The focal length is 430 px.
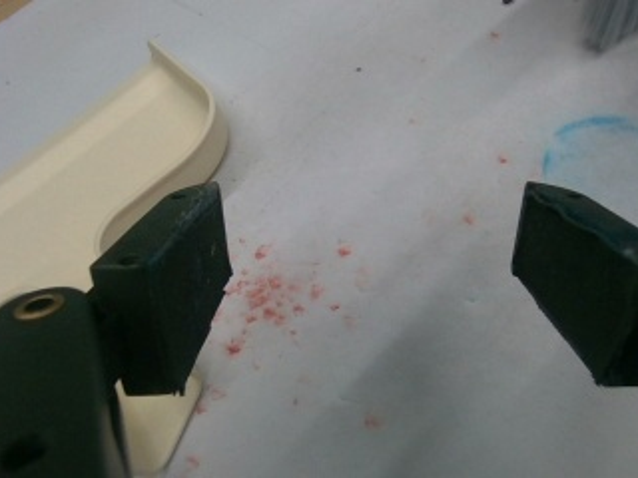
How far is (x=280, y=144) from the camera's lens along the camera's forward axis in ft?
0.631

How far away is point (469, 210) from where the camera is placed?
0.152m

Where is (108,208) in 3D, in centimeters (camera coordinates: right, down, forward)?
(-9.4, -1.4, 20.1)

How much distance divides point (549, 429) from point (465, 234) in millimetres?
65

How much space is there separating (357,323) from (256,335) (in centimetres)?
3.6

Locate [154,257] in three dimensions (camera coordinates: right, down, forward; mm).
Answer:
(-28, 3, 77)

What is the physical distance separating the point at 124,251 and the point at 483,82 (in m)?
0.159

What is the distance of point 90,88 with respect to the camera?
10.04 inches

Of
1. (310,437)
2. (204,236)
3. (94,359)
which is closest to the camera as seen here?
(94,359)

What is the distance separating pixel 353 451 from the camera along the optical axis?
0.408ft

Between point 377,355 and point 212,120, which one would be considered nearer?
point 377,355

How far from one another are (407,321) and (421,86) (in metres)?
0.107

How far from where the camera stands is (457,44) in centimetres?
19.4

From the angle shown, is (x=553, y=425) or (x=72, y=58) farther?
(x=72, y=58)

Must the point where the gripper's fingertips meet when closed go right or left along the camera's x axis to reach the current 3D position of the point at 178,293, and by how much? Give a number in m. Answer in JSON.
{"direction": "left", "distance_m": 0.039}

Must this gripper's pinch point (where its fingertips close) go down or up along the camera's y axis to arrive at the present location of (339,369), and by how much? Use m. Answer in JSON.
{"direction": "down", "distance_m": 0.046}

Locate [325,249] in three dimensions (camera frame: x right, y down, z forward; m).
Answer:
(0.003, 0.004, 0.160)

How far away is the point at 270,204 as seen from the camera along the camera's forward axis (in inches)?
6.99

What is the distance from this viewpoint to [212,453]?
13.5cm

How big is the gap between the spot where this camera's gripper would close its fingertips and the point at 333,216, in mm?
60

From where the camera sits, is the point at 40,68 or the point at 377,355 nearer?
the point at 377,355

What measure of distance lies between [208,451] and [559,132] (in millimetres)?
165

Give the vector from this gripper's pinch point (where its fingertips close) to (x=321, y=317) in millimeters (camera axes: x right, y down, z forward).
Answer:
(-11, 31, 40)

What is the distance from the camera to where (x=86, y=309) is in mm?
74

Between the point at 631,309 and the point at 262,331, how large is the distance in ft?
0.366

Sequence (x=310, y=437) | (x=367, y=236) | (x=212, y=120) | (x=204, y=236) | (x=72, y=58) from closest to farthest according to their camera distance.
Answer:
(x=204, y=236) → (x=310, y=437) → (x=367, y=236) → (x=212, y=120) → (x=72, y=58)

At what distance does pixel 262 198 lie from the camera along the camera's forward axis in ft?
0.591
